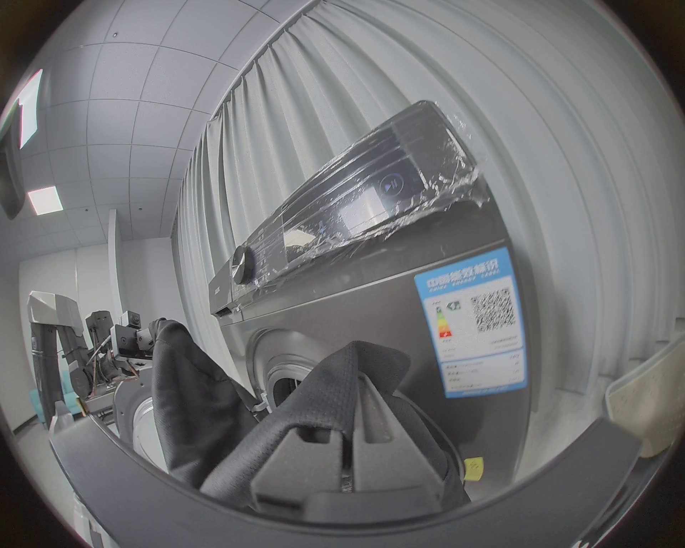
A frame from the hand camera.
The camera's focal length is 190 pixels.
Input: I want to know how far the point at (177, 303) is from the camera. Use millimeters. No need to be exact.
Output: It's roughly 2785 millimetres from the lens.
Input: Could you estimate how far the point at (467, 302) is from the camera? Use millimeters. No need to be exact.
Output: Its depth is about 111 millimetres.
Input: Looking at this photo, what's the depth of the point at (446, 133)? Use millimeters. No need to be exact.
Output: Its depth is about 96 millimetres.
